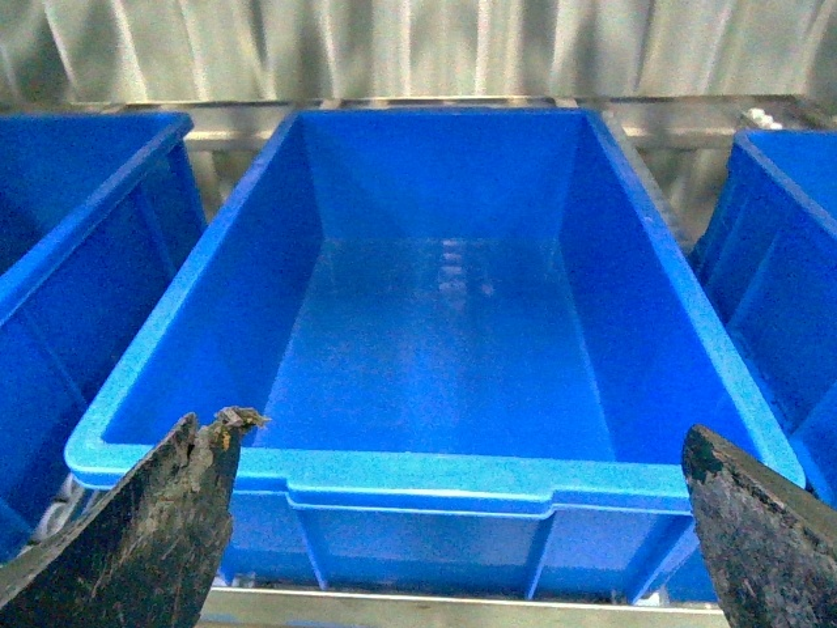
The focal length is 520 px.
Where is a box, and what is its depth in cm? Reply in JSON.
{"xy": [432, 472], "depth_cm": 24.0}
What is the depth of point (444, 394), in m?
0.509
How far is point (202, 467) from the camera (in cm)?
8.6
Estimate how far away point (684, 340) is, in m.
0.325
